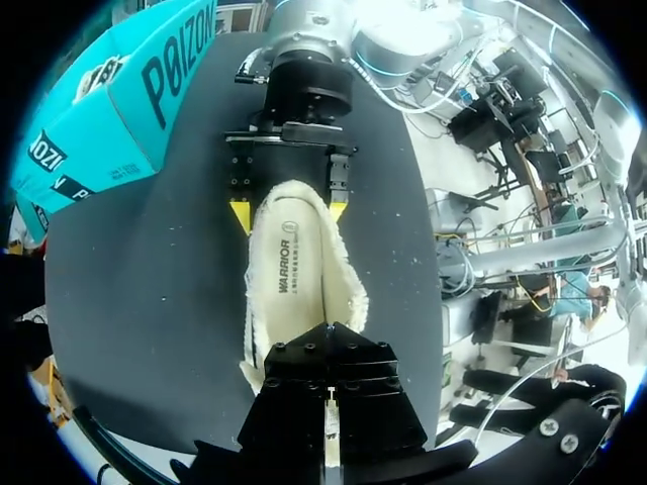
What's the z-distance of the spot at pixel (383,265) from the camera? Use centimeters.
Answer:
The spot at pixel (383,265) sits about 27.1 cm away.
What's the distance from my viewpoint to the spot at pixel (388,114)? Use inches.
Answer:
It's roughly 13.2 in from the lens.
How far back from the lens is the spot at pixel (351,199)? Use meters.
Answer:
The camera is 0.270 m from the spot at pixel (351,199).
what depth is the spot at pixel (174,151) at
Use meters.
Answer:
Somewhere near 0.196 m.
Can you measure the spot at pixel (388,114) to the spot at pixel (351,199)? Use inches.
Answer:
They're about 8.6 in apart.
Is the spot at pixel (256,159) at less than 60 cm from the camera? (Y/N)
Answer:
Y
